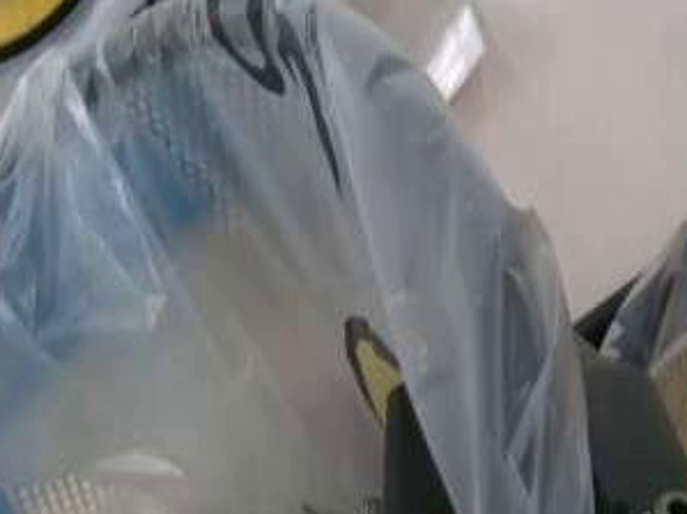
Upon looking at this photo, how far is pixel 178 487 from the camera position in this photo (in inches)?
8.41

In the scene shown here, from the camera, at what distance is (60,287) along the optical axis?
0.631 ft

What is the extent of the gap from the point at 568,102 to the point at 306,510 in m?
0.282

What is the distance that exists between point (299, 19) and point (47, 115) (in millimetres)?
77

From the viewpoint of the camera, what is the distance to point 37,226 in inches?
7.37

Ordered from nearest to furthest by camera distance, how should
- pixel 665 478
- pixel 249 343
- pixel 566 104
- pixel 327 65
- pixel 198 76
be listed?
pixel 665 478, pixel 327 65, pixel 198 76, pixel 249 343, pixel 566 104

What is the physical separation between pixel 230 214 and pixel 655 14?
0.319 metres

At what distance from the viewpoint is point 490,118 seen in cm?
42.7

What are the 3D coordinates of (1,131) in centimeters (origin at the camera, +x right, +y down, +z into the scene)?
(-7.8, -2.1, 18.4)

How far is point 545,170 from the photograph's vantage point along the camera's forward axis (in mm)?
445

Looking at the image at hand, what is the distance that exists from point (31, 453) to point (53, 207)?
5.6 cm

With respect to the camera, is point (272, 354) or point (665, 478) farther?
point (272, 354)

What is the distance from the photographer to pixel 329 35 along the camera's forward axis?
0.121 meters

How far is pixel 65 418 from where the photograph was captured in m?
0.206

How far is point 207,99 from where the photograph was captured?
0.161m

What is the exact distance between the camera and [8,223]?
18.8cm

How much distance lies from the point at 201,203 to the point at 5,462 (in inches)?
3.26

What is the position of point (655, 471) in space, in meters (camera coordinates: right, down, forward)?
(0.042, 0.022, 0.095)

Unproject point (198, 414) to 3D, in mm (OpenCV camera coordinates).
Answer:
(-38, 32, 203)

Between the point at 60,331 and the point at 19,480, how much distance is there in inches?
1.49

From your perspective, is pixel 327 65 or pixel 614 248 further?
pixel 614 248

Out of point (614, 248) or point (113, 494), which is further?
point (614, 248)

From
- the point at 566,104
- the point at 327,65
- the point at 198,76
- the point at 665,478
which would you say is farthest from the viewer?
the point at 566,104
